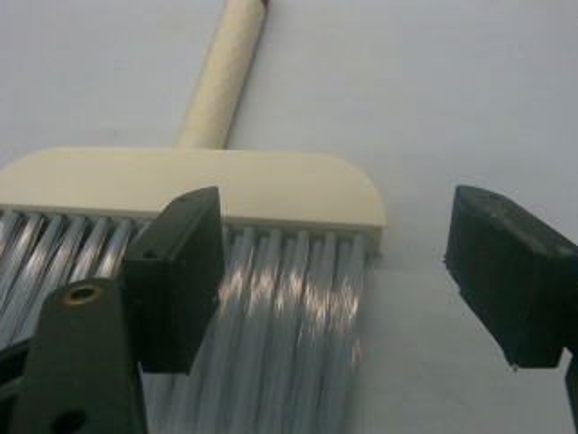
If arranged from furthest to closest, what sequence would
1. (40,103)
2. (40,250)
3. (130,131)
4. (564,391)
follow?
(40,103) → (130,131) → (40,250) → (564,391)

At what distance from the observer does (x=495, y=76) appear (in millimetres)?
191

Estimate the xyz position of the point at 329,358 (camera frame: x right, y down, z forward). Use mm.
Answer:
(13, 44, 121)

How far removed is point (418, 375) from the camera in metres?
0.125

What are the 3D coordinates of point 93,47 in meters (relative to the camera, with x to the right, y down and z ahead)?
(-0.121, -0.105, 0.249)

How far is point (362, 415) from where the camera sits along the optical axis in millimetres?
121

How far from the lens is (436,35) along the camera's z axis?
0.214 metres

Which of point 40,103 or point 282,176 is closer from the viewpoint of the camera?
point 282,176

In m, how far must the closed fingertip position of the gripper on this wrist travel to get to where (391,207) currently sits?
0.056

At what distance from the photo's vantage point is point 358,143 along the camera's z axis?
0.180 meters

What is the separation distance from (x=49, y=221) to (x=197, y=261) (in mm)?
107

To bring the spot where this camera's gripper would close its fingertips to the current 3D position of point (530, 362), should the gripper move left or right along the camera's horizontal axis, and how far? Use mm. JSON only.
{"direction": "right", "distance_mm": 31}

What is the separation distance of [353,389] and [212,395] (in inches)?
1.71

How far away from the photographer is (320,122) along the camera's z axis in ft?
0.624

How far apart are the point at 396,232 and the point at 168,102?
5.47 inches

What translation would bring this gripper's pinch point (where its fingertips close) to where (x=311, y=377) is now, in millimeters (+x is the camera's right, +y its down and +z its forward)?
(-8, 42, 6)

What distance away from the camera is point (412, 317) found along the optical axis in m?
0.135

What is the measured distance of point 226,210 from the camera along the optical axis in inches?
5.53

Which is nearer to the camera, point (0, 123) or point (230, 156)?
point (230, 156)

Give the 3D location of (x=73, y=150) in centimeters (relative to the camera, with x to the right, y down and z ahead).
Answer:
(-9.0, -2.7, 16.7)

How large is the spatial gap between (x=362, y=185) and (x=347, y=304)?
0.042 meters

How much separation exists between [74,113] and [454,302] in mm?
211

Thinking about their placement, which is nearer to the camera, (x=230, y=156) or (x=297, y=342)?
(x=297, y=342)

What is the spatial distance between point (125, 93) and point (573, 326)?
0.227 metres

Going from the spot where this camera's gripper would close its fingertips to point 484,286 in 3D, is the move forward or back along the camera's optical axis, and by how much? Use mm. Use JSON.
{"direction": "back", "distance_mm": 30}

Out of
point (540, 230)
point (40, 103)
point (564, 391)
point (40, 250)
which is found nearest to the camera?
point (540, 230)

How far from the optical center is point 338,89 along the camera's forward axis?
0.658ft
